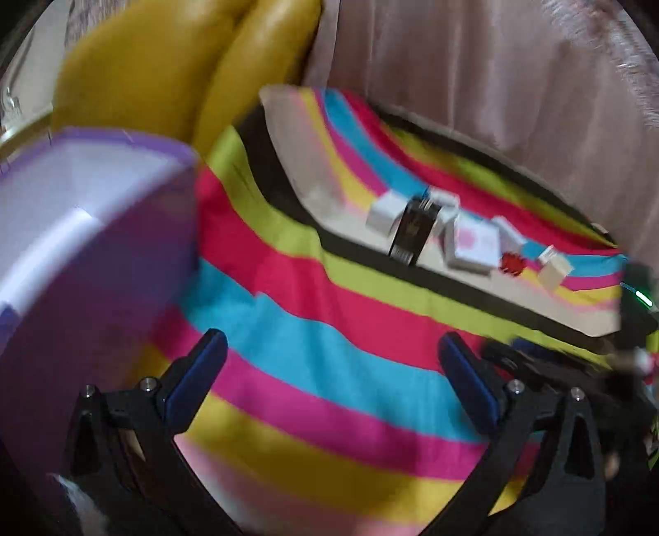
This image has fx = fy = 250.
- Judging by depth only, is point x=366, y=283 nearer to the viewer than point x=251, y=436?
- No.
- Depth reading at point x=459, y=127?
- 418 mm.
- What's the depth of point x=183, y=287 in this frame?
- 191 mm.
- I need the actual distance from point x=157, y=283 to point x=251, y=436, not the on-screen one.
- 129 mm.
